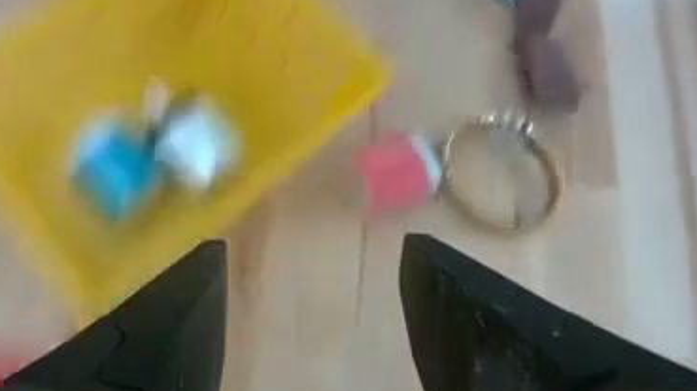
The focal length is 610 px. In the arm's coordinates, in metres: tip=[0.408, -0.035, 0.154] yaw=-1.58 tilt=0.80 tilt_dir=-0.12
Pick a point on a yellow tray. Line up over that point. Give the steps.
Yellow tray: pixel (204, 17)
Going straight down, the gripper lands at: (247, 371)
Gap right in the picture ≈ -0.026 m
Gap up in the picture ≈ 0.169 m
Picture right, in the arm's axes = (cos(yaw), sin(yaw)) = (cos(-1.58), sin(-1.58)) = (-0.009, -1.000)
Picture up, in the arm's axes = (-sin(yaw), cos(yaw)) = (1.000, -0.009)
Move = gap right * picture right + gap up * picture up = -0.026 * (-0.009, -1.000) + 0.169 * (1.000, -0.009) = (0.169, 0.024) m
Target = tip + move = (0.408, -0.035) + (0.169, 0.024) = (0.577, -0.011) m
Length of the move = sqrt(0.169^2 + 0.024^2) = 0.171 m
Lined up to begin with (within 0.02 m)? 0.171 >= 0.02, so no
